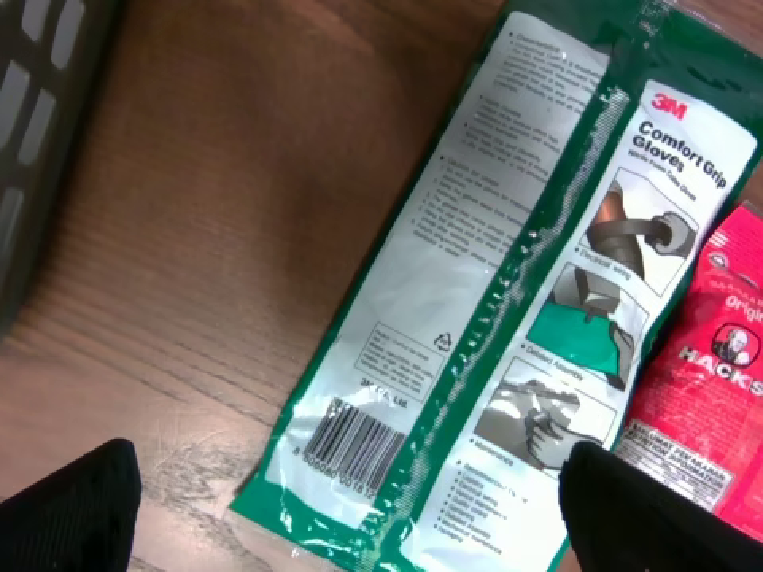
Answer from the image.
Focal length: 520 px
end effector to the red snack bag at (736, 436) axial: 9 cm
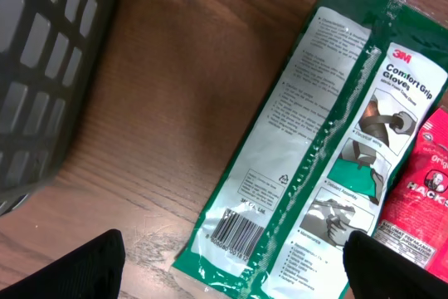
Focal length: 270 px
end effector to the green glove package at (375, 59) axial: 17 cm
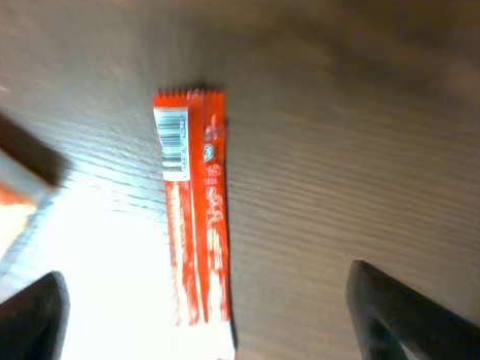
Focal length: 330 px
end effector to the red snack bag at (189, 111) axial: 8 cm
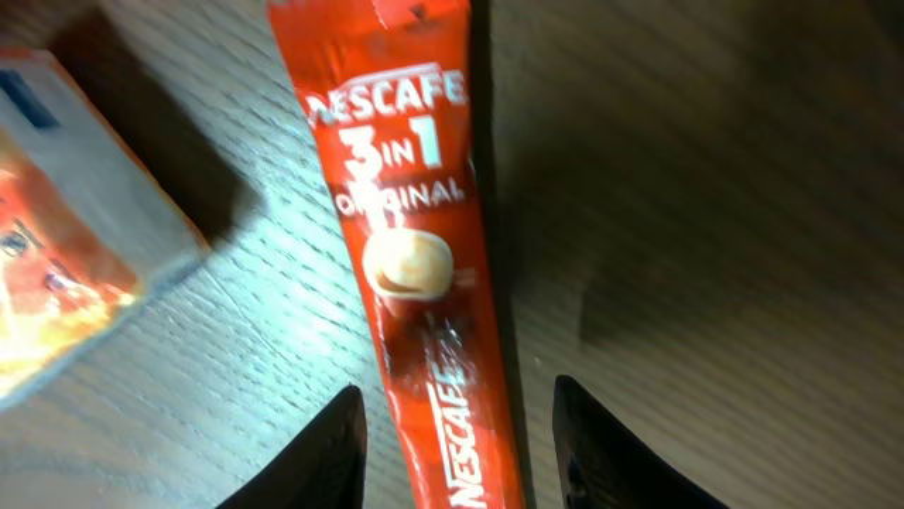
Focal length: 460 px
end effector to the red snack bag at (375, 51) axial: 1 cm
